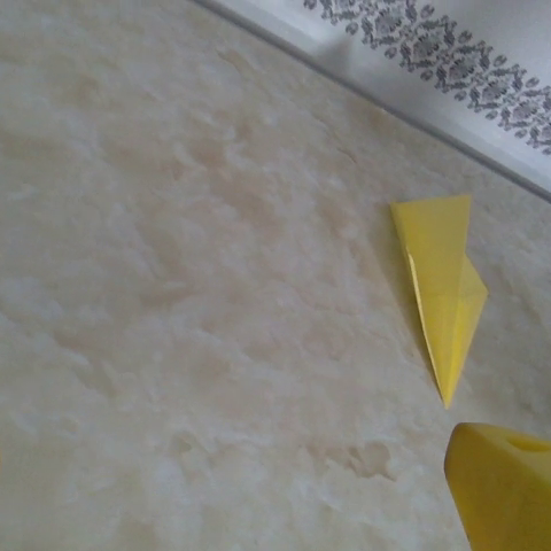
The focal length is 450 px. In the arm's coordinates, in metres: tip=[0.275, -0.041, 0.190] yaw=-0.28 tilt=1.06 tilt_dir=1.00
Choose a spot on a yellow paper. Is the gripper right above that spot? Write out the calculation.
Yellow paper: pixel (450, 292)
Going straight down, the gripper lands at: (60, 501)
Offset right in the picture ≈ 0.301 m
Offset up in the picture ≈ 0.178 m
Picture right, in the arm's axes = (cos(yaw), sin(yaw)) = (cos(-0.28), sin(-0.28)) = (0.961, -0.276)
Picture up, in the arm's axes = (-sin(yaw), cos(yaw)) = (0.276, 0.961)
Move = offset right × picture right + offset up × picture up = 0.301 × (0.961, -0.276) + 0.178 × (0.276, 0.961) = (0.338, 0.088) m
Target = tip + move = (0.275, -0.041) + (0.338, 0.088) = (0.613, 0.047) m
Distance to move = √(0.338² + 0.088²) = 0.349 m
Lined up (within 0.02 m)? 0.349 ≥ 0.02, so no
